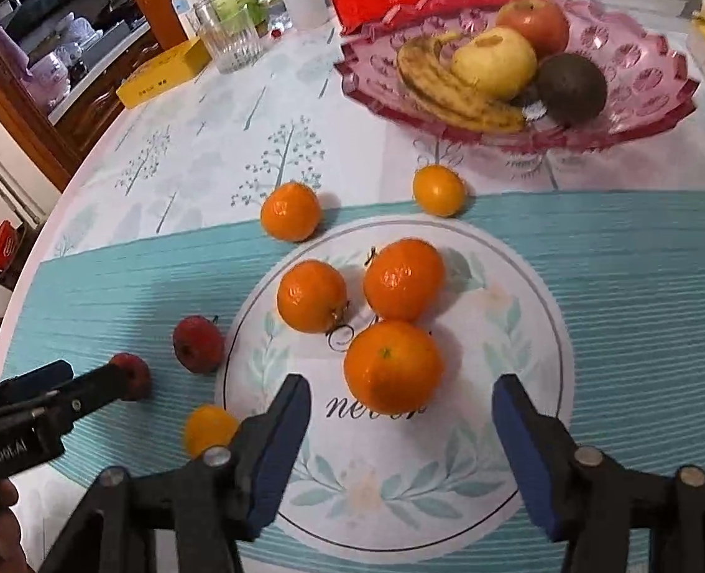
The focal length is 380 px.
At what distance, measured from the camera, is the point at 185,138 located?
0.406 meters

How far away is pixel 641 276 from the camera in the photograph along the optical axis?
0.174m

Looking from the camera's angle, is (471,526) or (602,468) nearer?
(602,468)

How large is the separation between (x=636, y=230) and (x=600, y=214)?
2.7 centimetres

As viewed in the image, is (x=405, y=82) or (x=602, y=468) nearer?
(x=602, y=468)

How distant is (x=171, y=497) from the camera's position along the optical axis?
69 mm

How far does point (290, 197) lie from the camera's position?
0.237 m

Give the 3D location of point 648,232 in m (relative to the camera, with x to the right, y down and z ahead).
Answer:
(0.185, -0.035, 0.185)

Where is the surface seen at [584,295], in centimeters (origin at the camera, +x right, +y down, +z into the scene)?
(12.7, 0.5, 18.2)

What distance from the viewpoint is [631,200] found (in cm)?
19.9

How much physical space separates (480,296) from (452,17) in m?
0.290

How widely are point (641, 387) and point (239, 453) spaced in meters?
0.185

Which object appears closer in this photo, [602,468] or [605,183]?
[602,468]

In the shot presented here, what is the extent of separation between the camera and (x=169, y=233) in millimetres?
316

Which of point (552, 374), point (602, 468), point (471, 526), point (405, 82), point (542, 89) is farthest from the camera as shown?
point (405, 82)

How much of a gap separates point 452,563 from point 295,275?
165 mm

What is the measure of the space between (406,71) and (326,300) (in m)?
0.187

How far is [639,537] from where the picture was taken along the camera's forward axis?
0.111 meters

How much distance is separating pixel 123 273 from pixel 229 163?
14.6cm

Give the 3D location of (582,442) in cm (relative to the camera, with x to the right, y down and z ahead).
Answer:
(10.8, 7.6, 14.7)

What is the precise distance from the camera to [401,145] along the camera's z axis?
283 mm

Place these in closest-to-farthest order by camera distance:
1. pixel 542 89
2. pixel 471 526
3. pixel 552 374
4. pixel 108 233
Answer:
pixel 471 526 < pixel 552 374 < pixel 542 89 < pixel 108 233

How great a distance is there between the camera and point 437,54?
26.1cm
